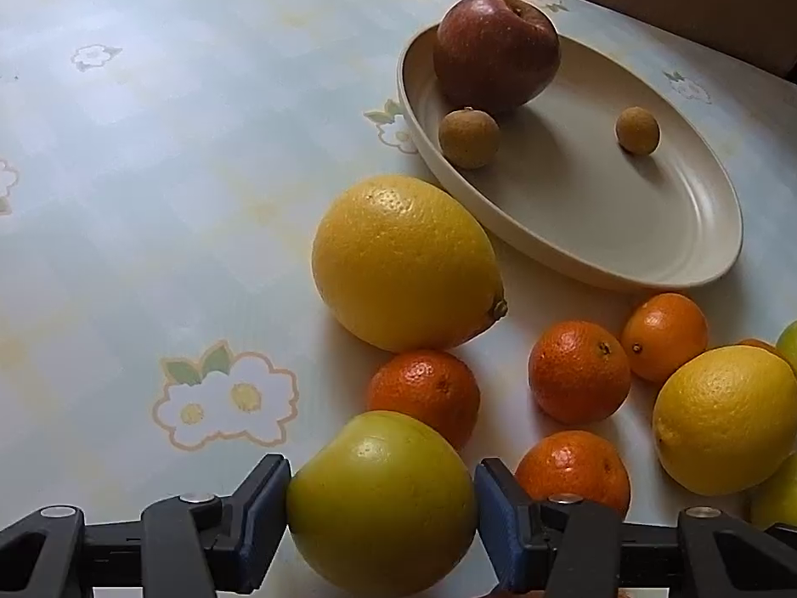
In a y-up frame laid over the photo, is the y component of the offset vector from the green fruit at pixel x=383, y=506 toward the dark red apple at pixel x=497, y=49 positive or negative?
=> Positive
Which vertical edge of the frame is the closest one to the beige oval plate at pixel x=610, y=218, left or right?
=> Right
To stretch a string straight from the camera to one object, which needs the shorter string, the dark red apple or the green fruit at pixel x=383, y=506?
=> The green fruit
